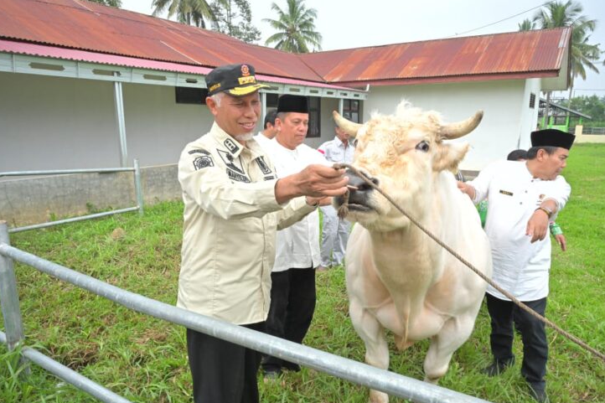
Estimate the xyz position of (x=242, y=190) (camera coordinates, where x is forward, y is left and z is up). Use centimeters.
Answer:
(147, 21, 4)

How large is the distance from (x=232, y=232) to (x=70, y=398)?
68.7 inches

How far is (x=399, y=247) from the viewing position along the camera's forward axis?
194 cm

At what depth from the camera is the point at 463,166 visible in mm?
13373

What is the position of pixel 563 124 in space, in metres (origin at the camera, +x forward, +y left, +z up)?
(43.03, -27.43, 8.10)

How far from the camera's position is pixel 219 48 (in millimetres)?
12720

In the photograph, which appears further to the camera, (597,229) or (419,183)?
(597,229)

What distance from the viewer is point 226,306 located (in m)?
1.76

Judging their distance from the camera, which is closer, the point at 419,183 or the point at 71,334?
the point at 419,183

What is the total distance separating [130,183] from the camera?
7517 mm

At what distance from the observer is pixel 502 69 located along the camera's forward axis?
1197 centimetres

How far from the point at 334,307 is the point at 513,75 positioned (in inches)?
420

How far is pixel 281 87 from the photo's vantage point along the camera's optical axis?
11.1 metres

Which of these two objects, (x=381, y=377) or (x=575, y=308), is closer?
(x=381, y=377)

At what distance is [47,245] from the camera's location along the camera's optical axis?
17.6 feet

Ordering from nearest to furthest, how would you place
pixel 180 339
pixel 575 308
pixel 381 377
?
pixel 381 377, pixel 180 339, pixel 575 308

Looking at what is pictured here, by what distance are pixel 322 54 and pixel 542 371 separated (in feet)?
55.1

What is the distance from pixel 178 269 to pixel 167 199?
3.80m

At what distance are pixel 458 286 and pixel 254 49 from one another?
1411cm

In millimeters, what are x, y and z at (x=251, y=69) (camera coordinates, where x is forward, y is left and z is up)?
(1875, 230, 602)

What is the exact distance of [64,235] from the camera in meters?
5.74

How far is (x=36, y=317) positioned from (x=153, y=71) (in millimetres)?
5849

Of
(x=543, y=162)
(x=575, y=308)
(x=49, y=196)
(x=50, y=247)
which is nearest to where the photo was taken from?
(x=543, y=162)
